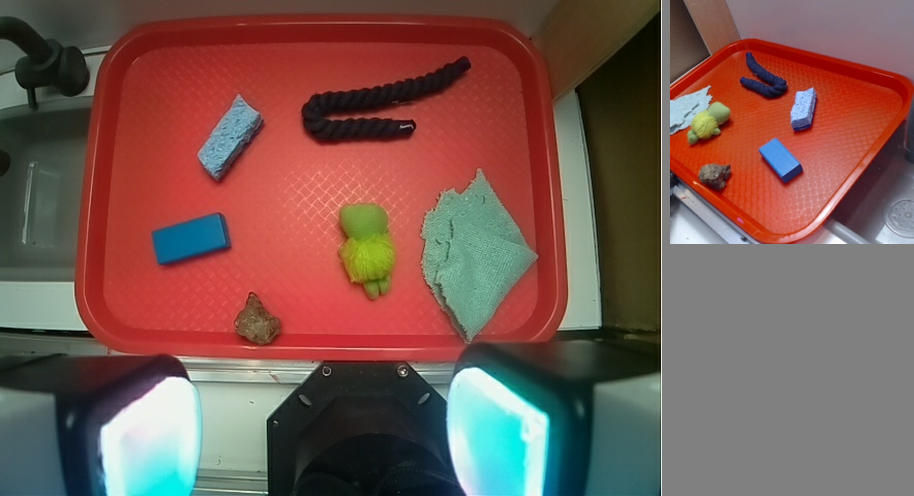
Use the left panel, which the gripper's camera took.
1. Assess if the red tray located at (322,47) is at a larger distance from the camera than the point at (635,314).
Yep.
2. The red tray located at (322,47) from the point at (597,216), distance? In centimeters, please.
31.4 centimeters.
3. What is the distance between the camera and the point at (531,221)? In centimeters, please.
30.5 centimeters.
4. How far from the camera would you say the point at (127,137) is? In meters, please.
0.327 meters.
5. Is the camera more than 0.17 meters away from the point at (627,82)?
Yep.
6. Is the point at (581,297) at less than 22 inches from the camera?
Yep.
